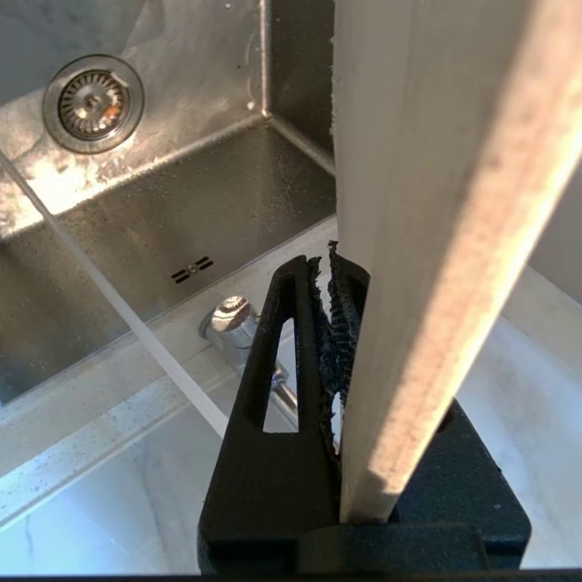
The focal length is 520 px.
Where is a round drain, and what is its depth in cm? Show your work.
Pixel: (95, 91)
Edges: (44, 104), (142, 104)
Apparent span = 142 - 44 = 98 px
True span: about 11.3 cm
Distance from the camera = focal length * true span / apparent span = 520 * 11.3 / 98 = 60.0 cm
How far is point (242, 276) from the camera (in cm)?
60.1
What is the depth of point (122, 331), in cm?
55.6
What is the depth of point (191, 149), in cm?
70.8
